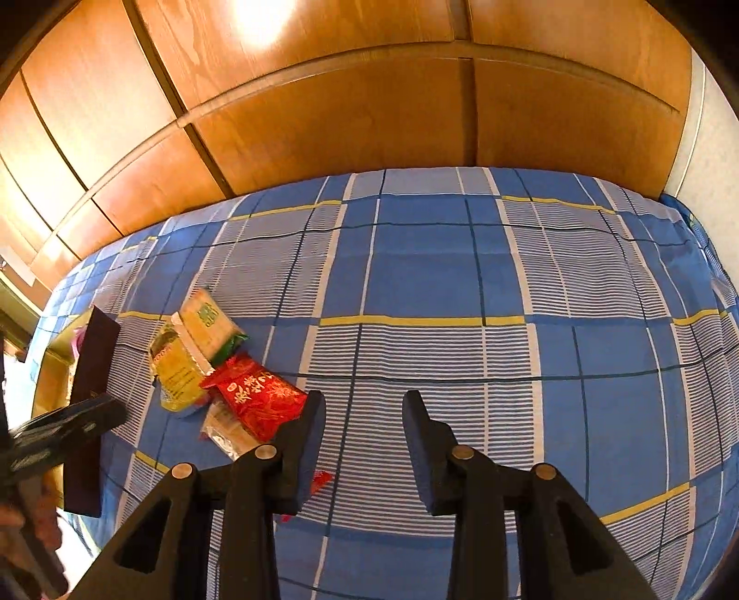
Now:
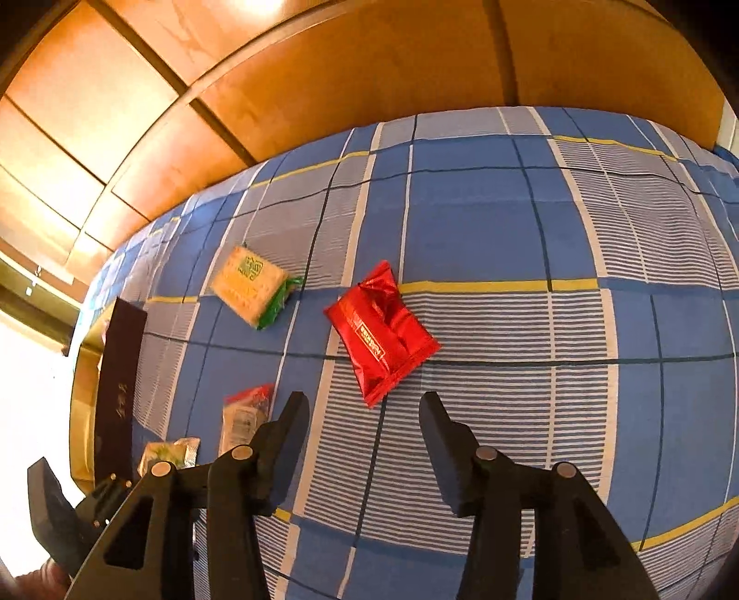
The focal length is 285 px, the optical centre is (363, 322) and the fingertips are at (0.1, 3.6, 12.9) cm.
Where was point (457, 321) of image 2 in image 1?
[408, 348]
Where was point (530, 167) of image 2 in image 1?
[476, 224]
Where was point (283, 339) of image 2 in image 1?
[260, 359]
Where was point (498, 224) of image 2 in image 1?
[445, 271]
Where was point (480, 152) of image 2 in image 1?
[436, 209]
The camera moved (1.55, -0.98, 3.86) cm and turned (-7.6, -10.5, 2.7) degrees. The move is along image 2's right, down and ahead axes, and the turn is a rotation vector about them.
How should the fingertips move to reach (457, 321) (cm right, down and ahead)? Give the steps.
Match in image 1: (408, 348)
Lens distortion: small
Without the rotation = (408, 348) rotated by (7.6, 10.5, -2.7) degrees = (464, 307)
Disparity in y = 307 - 321 = -14 px
Pixels from centre = 307 - 322 = -15 px
Depth = (focal length · move down - pixels from centre · move ahead) / disparity = (285 · (-0.98) - (-15) · 3.86) / (-14) = (-279.3 - (-57.9)) / (-14) = -221.4 / (-14) = 15.8 cm
Right of the camera ≈ 5.4 cm
Down from the camera ≈ -0.1 cm
Offset = (right, down, depth) - fingertips = (5.4, -0.1, 15.8) - (0.1, 3.6, 12.9) = (5.3, -3.7, 2.9) cm
Is that point where the fingertips would close? no
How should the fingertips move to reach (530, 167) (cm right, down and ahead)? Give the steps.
Match in image 1: (476, 224)
Lens distortion: too large to triangulate
Depth by eye ≈ 17.1 cm
Right of the camera ≈ 13.1 cm
Down from the camera ≈ -12.2 cm
Offset = (right, down, depth) - fingertips = (13.1, -12.2, 17.1) - (0.1, 3.6, 12.9) = (13.0, -15.8, 4.2) cm
Is that point where the fingertips would close? no
